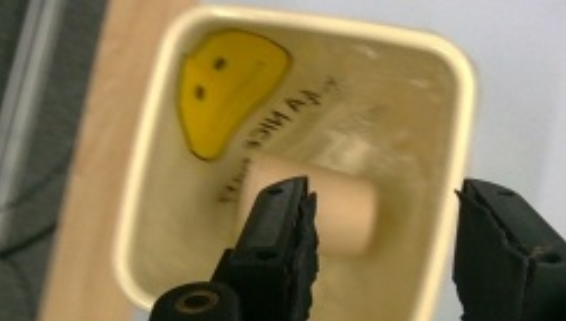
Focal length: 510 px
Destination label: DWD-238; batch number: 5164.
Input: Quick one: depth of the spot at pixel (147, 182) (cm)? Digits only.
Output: 26.7
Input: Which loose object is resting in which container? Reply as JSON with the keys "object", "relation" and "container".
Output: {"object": "tan cylinder", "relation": "in", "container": "cream plastic tub"}
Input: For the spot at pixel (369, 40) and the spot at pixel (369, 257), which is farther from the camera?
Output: spot at pixel (369, 257)
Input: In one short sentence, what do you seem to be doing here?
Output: I seem to be picking up a tan cylinder from a cream tub, or placing it there.
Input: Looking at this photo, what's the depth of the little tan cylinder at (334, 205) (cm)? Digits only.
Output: 31.8
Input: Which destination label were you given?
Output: DWD-238
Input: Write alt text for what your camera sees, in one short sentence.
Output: Black gripper fingers over a cream tub with a yellow face on its inside and a tan cylinder at the bottom.
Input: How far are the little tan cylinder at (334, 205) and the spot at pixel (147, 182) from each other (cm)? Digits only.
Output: 11.4
